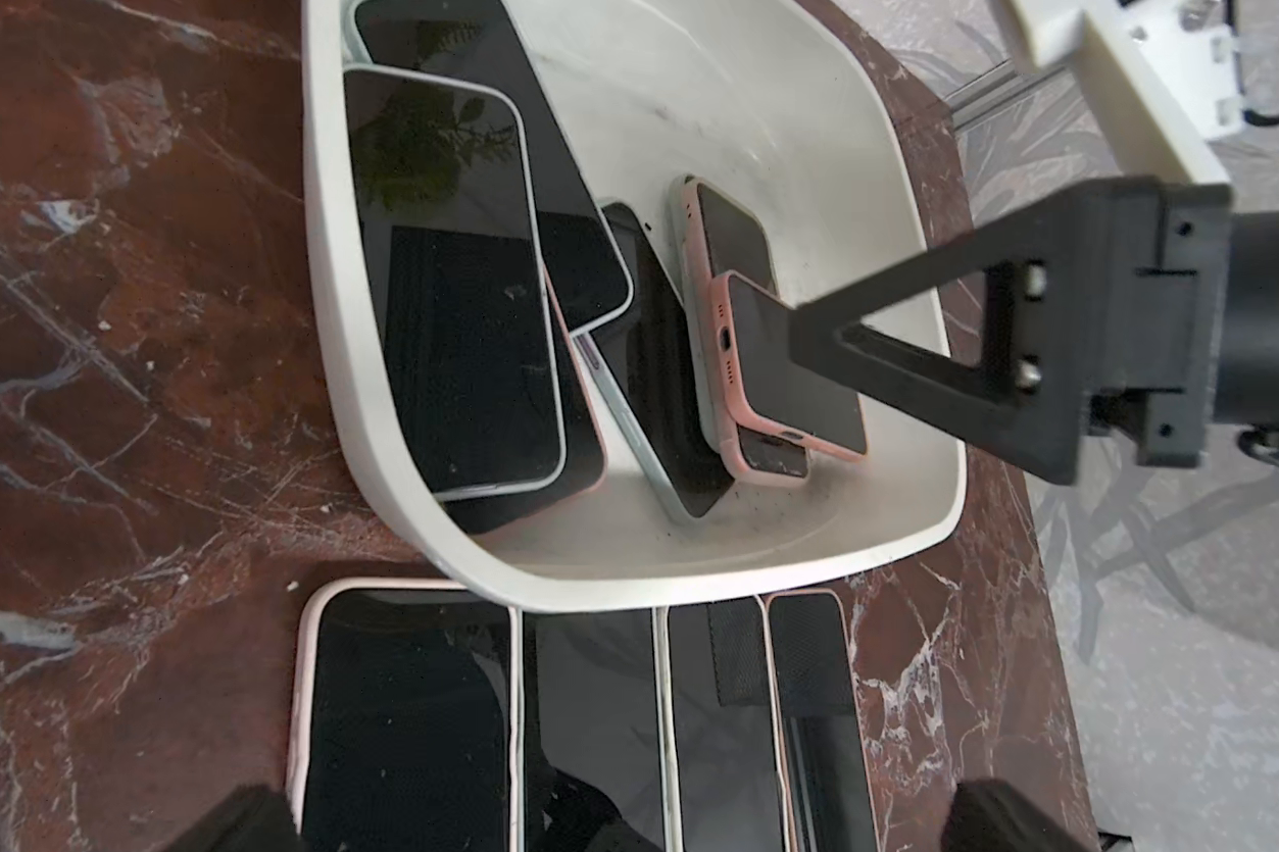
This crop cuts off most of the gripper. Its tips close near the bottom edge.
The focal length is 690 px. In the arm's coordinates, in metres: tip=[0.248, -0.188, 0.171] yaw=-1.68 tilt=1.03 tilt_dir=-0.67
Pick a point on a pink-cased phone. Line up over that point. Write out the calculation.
Pink-cased phone: pixel (728, 379)
Spot straight below the gripper: (273, 750)
Gap right in the image ≈ 0.162 m
Gap up in the image ≈ 0.144 m
Image right, in the arm's axes = (cos(yaw), sin(yaw)) = (cos(-1.68), sin(-1.68)) = (-0.109, -0.994)
Image up, in the arm's axes = (-sin(yaw), cos(yaw)) = (0.994, -0.109)
Move = gap right × image right + gap up × image up = 0.162 × (-0.109, -0.994) + 0.144 × (0.994, -0.109) = (0.125, -0.177) m
Goal = tip + move = (0.248, -0.188) + (0.125, -0.177) = (0.373, -0.365) m
Distance to move = √(0.125² + (-0.177)²) = 0.217 m
Already lined up (within 0.02 m)? 0.217 ≥ 0.02, so no
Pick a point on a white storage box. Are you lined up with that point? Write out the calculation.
White storage box: pixel (694, 78)
Spot straight below the gripper: (273, 750)
Gap right in the image ≈ 0.169 m
Gap up in the image ≈ 0.329 m
Image right, in the arm's axes = (cos(yaw), sin(yaw)) = (cos(-1.68), sin(-1.68)) = (-0.109, -0.994)
Image up, in the arm's axes = (-sin(yaw), cos(yaw)) = (0.994, -0.109)
Move = gap right × image right + gap up × image up = 0.169 × (-0.109, -0.994) + 0.329 × (0.994, -0.109) = (0.309, -0.204) m
Goal = tip + move = (0.248, -0.188) + (0.309, -0.204) = (0.557, -0.392) m
Distance to move = √(0.309² + (-0.204)²) = 0.370 m
Lined up (within 0.02 m)? 0.370 ≥ 0.02, so no
